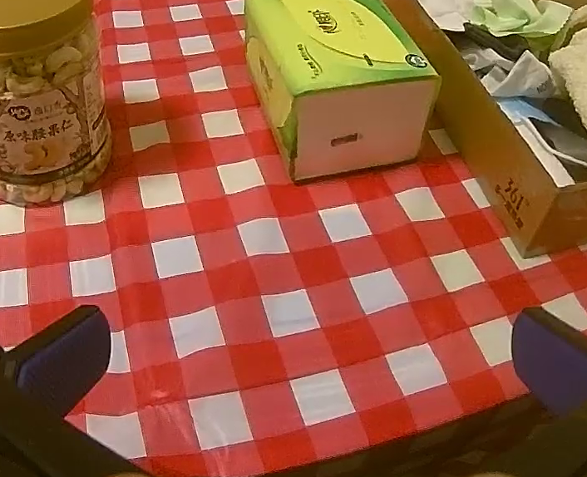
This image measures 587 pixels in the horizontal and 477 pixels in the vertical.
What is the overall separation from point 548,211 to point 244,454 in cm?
22.4

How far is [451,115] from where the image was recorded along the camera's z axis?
45.1 cm

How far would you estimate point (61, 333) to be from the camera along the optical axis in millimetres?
114

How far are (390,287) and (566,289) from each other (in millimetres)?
118

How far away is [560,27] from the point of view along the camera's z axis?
0.47 meters

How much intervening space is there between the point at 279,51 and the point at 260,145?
0.259 feet

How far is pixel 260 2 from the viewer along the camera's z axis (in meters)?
0.42

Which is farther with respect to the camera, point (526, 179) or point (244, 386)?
point (526, 179)

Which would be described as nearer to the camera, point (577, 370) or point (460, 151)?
point (577, 370)

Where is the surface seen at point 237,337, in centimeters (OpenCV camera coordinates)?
(-3.1, 5.5, 34.1)

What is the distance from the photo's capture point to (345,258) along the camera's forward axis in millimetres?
381

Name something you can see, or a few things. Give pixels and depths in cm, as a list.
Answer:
- nut jar (27, 81): 32.3 cm
- tissue box (341, 81): 36.0 cm
- table (245, 268): 37.1 cm

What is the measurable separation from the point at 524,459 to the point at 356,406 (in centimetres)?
26.2

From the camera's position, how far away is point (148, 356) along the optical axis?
1.083 feet

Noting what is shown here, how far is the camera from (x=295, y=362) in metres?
0.33

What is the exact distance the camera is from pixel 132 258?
37.1 cm

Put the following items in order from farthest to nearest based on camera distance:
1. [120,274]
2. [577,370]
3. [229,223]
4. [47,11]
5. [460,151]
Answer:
[460,151]
[229,223]
[120,274]
[47,11]
[577,370]

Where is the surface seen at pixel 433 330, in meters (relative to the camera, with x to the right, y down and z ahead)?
(0.080, 0.054, 0.352)
